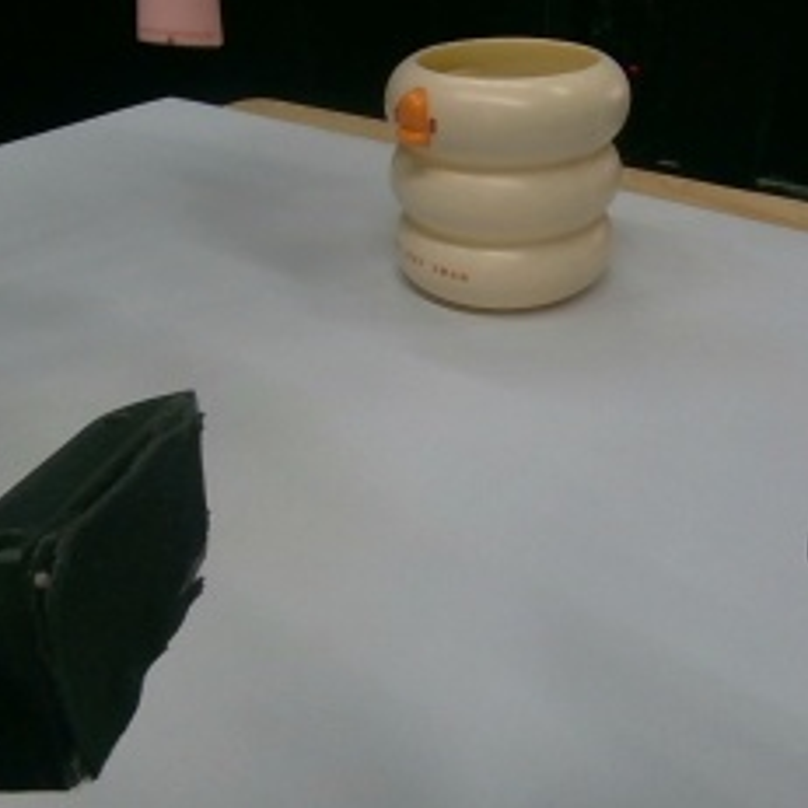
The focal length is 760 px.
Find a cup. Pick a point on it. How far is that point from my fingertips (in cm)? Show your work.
Where the fingertips would meet: at (492, 439), depth ≈ 11.2 cm
Cup: at (508, 106), depth ≈ 28.6 cm
Ahead = object depth - fingertip depth = 28.6 - 11.2 = 17.4 cm
Right of the fingertips ≈ 2.0 cm
Down from the fingertips ≈ -11.5 cm
Total distance = sqrt(ahead^2 + right^2 + down^2) = sqrt(17.4^2 + 2.0^2 + (-11.5)^2) = 21.0 cm
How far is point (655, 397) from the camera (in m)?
0.284
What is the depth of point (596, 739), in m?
0.175
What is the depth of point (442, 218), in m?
0.318
